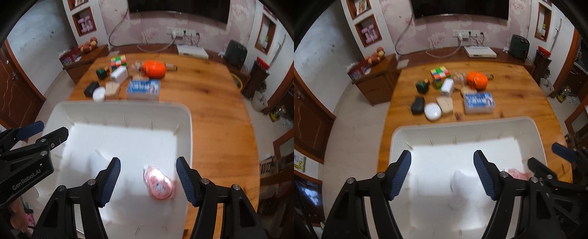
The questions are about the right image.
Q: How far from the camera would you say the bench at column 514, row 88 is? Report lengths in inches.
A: 14.0 in.
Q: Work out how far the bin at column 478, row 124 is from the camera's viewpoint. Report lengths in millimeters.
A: 217 mm.
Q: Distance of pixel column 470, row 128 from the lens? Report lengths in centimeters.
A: 22.8 cm.
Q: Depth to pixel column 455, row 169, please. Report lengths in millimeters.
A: 243 mm.
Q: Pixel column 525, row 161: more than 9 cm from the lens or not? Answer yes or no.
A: Yes.
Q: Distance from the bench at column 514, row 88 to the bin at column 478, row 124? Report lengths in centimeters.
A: 28.8 cm.
